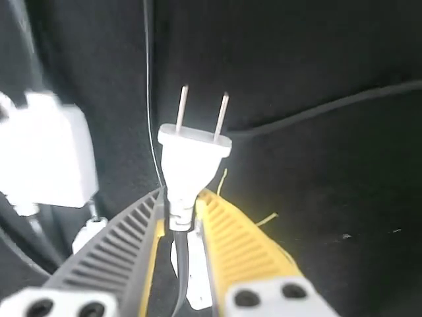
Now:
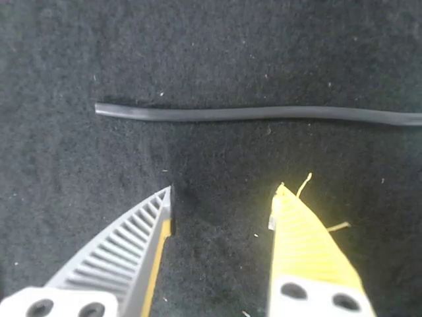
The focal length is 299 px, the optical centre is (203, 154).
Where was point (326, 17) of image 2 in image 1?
[384, 19]
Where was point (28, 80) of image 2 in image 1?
hidden
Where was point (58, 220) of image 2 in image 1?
hidden
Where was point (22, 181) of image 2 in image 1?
hidden
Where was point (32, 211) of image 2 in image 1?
hidden
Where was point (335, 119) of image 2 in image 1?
[404, 93]
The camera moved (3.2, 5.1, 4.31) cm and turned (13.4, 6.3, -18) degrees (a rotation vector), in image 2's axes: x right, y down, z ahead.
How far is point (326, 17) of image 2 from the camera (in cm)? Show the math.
In image 1: (384, 19)
Lens distortion: small
Corrected for the turn = (384, 19) rotated by (-13.4, -6.3, 18) degrees = (353, 150)
Shift in y = 150 − 17 = 133 px
Pixels from centre = 150 − 154 = -4 px
Depth = (focal length × move down − pixels from centre × move ahead) ÷ shift = (299 × 5.1 − (-4) × 4.31) ÷ 133 = (1524.9 − (-17.24)) ÷ 133 = 1542.14 ÷ 133 = 11.6 cm
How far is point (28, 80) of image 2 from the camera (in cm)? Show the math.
In image 1: hidden, so can't triangulate
Depth ≈ 11.9 cm
